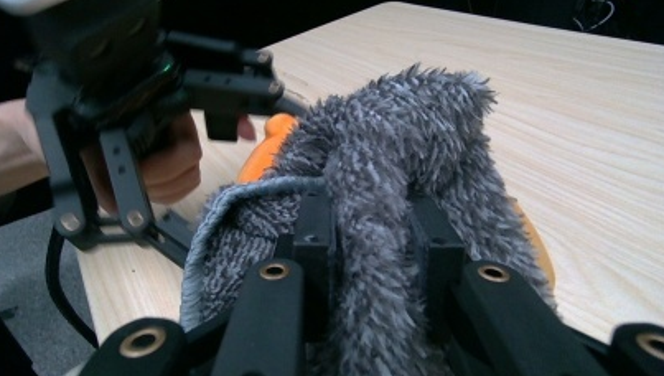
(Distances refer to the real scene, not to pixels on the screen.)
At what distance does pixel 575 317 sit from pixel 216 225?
19.3 cm

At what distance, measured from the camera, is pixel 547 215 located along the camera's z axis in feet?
0.800

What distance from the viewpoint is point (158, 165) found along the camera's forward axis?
0.190 metres

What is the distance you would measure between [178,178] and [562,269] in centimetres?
22.9

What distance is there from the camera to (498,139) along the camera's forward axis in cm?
31.5

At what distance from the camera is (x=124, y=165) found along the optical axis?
0.490 ft

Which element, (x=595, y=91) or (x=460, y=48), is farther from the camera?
(x=460, y=48)

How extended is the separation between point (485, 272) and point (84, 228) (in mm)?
141

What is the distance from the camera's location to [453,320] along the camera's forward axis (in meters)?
0.072

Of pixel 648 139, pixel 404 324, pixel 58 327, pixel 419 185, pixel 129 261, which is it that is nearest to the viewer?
pixel 404 324

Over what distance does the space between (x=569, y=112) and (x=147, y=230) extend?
36.0cm

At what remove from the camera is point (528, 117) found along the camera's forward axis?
0.333 m

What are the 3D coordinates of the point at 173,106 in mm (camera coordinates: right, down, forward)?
(-79, -41, 177)

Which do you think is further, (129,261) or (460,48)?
(460,48)

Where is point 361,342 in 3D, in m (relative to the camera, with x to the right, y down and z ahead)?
(0.006, 0.031, 0.071)

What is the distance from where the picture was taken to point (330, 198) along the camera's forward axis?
0.092 meters

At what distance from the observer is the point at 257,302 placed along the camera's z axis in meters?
0.061
